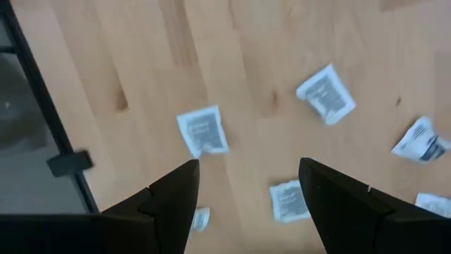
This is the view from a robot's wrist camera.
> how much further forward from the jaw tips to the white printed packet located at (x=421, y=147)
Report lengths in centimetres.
That'd be 12.8 cm.
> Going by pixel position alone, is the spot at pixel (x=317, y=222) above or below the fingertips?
In the photo, the spot at pixel (x=317, y=222) is below the fingertips.
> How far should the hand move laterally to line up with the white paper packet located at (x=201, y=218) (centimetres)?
Just about 4.4 cm left.
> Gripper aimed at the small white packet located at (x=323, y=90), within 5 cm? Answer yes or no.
no
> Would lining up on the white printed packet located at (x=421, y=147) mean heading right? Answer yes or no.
yes
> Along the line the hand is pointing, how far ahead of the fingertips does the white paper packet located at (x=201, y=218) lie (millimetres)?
Something like 143 mm.
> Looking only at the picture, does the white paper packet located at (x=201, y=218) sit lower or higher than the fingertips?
The white paper packet located at (x=201, y=218) is lower in the picture.
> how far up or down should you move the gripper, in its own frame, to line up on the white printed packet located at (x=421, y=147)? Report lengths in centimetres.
Shift 5.0 cm down.
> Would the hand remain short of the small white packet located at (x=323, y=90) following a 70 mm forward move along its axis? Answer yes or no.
yes
